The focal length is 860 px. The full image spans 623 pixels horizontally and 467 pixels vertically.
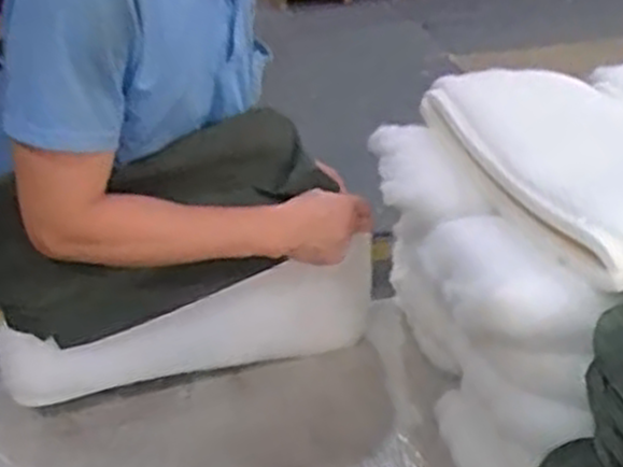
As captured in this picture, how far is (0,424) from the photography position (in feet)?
3.465

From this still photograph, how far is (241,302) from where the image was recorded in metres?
1.045

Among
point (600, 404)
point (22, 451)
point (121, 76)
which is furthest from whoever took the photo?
point (22, 451)

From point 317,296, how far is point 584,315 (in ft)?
1.323

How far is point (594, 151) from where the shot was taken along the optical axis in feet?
3.238

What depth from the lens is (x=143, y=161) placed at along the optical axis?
38.50 inches

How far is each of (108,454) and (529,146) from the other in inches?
24.14

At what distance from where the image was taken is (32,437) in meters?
1.032

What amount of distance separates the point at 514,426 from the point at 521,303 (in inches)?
5.62

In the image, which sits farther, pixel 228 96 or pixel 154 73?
pixel 228 96

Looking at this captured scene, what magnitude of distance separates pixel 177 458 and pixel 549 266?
494 millimetres

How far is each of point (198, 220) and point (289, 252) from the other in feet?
0.406

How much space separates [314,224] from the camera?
101.7 cm

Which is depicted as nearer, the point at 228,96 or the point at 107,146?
the point at 107,146

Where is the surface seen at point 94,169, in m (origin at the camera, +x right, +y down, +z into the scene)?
(-0.220, -0.065, 0.862)

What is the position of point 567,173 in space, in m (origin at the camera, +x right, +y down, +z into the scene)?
(0.289, -0.068, 0.981)

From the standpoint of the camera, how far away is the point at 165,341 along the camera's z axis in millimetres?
1029

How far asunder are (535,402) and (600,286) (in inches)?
5.29

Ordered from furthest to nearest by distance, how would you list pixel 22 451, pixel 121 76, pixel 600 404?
pixel 22 451
pixel 121 76
pixel 600 404

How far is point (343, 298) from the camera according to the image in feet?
3.624

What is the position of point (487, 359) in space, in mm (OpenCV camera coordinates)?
(167, 120, 821)

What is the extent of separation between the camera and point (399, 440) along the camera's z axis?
975 mm

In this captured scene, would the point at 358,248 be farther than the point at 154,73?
Yes
